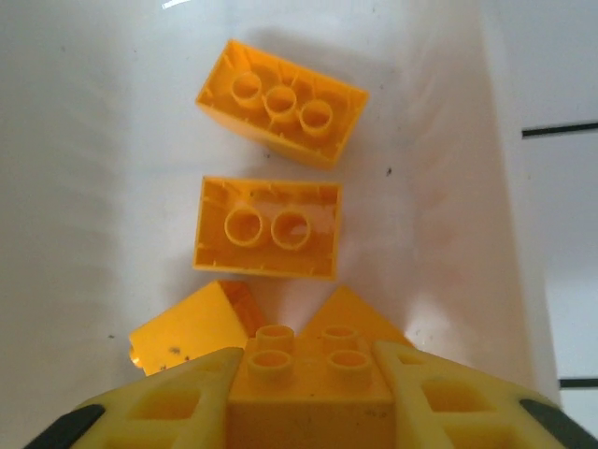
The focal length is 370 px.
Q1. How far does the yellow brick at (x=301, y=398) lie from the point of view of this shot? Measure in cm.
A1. 6.5 cm.

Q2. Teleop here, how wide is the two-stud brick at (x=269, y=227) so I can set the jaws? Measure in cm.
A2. 3.1 cm.

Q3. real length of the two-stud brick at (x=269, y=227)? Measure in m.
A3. 0.047 m.

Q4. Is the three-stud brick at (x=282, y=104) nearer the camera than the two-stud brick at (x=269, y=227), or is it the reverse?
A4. The two-stud brick.

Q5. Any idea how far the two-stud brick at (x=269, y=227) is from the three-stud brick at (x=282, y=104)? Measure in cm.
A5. 5.6 cm.

